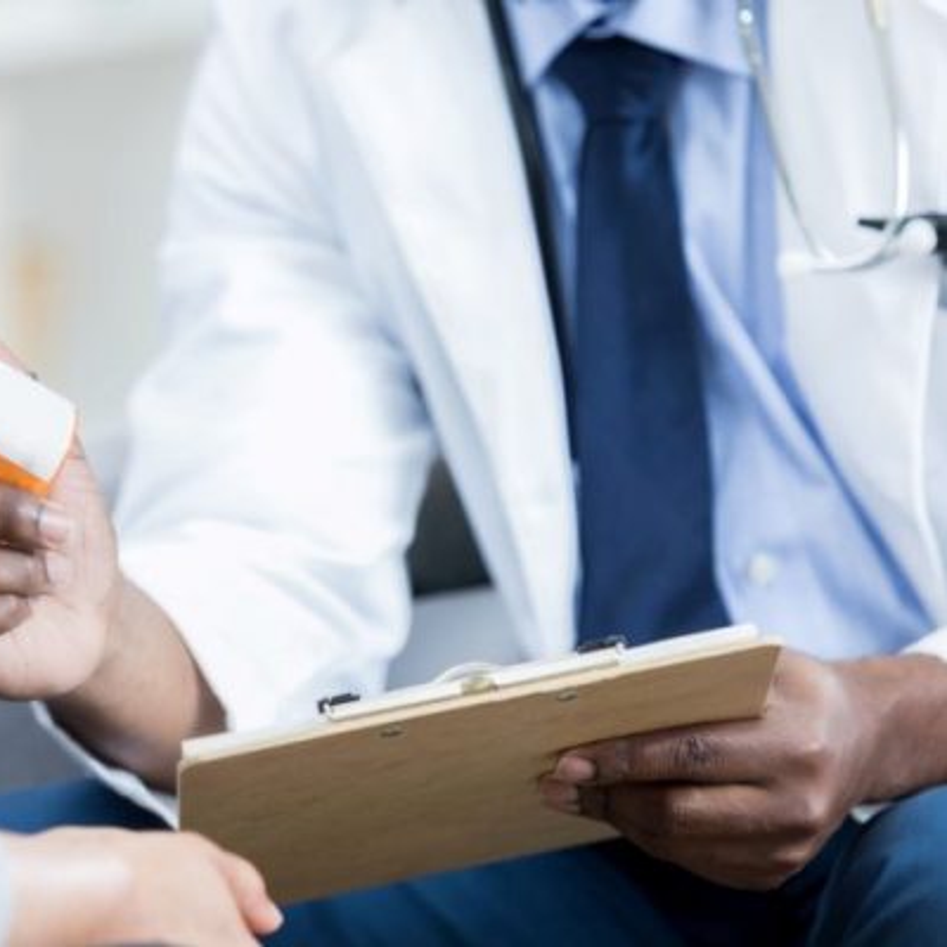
**Compute the depth of the navy blue necktie seen at column 635, row 361 in camera coordinates. (in m) Answer in JSON.**
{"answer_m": 1.57}

**How far from the wooden clipboard seen at column 451, row 763 is the navy blue necktie seen at column 635, row 361? (in m) Answer in JSON.**
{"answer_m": 0.31}

